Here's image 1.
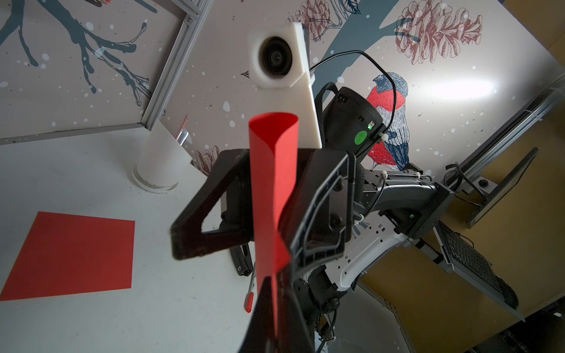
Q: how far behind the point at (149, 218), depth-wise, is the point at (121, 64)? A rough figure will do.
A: about 126 mm
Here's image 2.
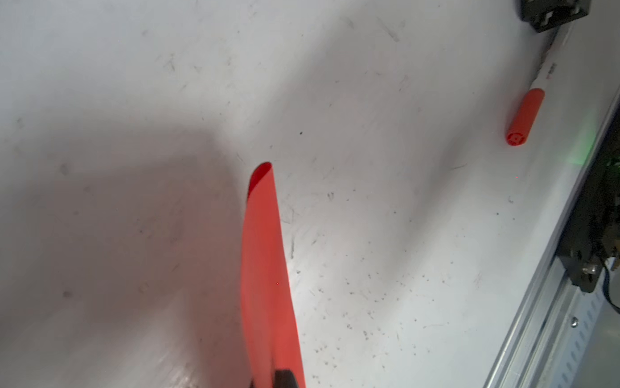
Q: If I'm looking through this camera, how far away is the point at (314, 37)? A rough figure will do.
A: about 146 mm
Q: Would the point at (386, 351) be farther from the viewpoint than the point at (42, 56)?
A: yes
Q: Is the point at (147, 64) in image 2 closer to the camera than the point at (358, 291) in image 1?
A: yes
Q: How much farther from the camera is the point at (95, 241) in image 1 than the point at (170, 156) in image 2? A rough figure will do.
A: 259 mm
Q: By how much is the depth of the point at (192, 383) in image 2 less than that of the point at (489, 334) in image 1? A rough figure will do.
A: 770 mm
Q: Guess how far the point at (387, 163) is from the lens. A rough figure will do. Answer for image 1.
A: about 723 mm
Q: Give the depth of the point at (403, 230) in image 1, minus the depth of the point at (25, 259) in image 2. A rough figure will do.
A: 323 mm
